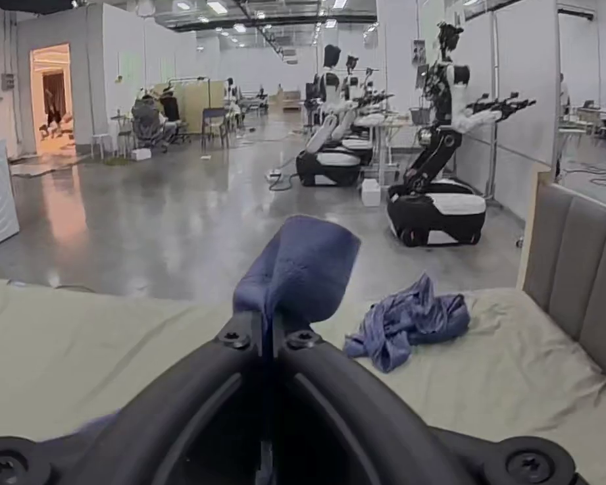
Q1. Where along the depth axis is point <70, 420>, counting from the camera?
A1. About 0.6 meters.

Q2. Quick sanity check: point <510, 141> more than 6 meters out from the camera? True or false?
A2. False.

Q3. Between point <558, 204> and point <239, 193>, which is nearer the lens?
A3. Point <558, 204>.

